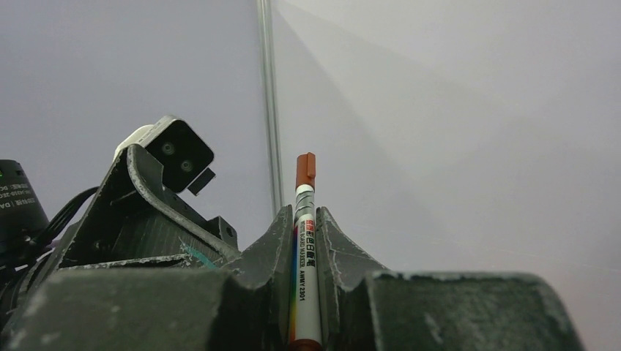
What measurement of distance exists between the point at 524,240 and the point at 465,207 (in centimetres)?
12.1

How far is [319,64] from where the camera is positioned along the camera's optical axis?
32.38 inches

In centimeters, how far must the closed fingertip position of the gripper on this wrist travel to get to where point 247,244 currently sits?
83.3

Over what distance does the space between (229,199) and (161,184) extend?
2.407 ft

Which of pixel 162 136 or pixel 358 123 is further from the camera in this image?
pixel 358 123

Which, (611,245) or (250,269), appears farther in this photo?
(611,245)

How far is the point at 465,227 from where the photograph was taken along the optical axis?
2.225 ft

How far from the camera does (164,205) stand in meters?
0.139

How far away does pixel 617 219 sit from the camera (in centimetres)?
52.5

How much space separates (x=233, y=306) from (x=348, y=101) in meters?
0.784

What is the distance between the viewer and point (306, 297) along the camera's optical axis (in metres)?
0.095

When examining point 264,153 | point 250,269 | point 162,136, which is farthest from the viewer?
point 264,153

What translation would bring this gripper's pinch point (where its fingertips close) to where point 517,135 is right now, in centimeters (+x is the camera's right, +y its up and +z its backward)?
(39.3, 9.4, -44.0)

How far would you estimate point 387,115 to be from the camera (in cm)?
73.9

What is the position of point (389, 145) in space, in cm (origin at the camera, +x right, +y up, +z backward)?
(19.1, 7.4, -74.8)

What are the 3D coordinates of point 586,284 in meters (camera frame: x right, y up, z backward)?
(0.499, -0.194, -0.565)

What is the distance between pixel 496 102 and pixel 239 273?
66.5cm

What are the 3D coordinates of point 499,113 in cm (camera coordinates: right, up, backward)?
(36.3, 12.0, -60.1)

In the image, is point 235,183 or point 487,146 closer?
point 487,146

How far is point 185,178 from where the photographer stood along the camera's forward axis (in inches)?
9.08

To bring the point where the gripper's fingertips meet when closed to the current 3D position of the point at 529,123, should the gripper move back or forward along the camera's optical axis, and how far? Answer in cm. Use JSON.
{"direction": "forward", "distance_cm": 42.5}

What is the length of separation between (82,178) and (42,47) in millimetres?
247

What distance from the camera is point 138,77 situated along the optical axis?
0.689m

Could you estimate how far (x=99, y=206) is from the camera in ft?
0.467

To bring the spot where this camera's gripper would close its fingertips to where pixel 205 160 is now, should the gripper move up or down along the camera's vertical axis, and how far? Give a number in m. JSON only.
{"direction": "up", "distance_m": 0.029}

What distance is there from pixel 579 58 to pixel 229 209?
0.816m

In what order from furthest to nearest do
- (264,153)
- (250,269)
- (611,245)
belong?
(264,153) → (611,245) → (250,269)
